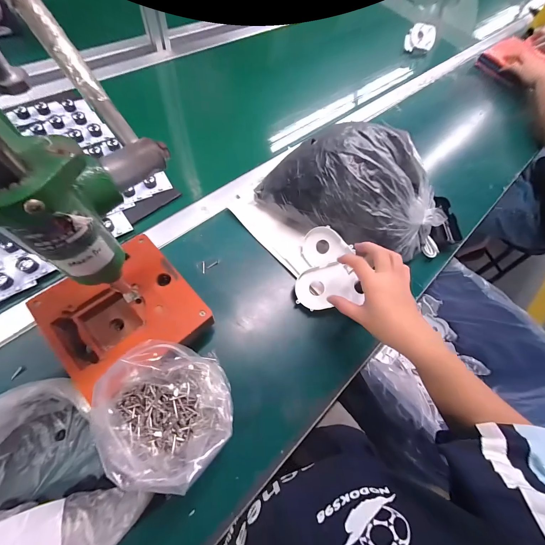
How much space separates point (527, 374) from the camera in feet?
2.208

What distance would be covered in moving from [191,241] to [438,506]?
416 millimetres

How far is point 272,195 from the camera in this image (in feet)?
1.391

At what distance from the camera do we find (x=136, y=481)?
188 millimetres

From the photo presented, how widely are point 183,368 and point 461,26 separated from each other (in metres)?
1.872

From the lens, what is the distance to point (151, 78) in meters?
0.677

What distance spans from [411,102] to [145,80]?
2.432 feet

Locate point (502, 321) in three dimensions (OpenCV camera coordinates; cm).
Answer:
(59.6, 12.6, 64.6)

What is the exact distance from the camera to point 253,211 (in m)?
0.456

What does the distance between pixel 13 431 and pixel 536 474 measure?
0.520m

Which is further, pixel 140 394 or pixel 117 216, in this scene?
pixel 117 216

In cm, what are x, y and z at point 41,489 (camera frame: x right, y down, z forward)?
(-25.1, 23.6, 27.1)

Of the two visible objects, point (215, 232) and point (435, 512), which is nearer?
point (435, 512)

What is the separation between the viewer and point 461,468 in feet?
0.702

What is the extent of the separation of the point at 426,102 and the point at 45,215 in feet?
3.182

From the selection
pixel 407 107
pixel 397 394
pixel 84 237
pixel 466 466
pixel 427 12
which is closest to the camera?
pixel 84 237

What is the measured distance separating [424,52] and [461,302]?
0.776 metres

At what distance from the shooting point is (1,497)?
264mm

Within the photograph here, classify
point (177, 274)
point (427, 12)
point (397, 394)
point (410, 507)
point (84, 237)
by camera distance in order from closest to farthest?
point (84, 237) < point (410, 507) < point (177, 274) < point (397, 394) < point (427, 12)

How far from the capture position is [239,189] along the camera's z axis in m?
0.474

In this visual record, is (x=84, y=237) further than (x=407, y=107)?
No

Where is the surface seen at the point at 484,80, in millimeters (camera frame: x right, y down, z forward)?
(666, -603, 786)

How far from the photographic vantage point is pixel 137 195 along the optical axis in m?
0.436
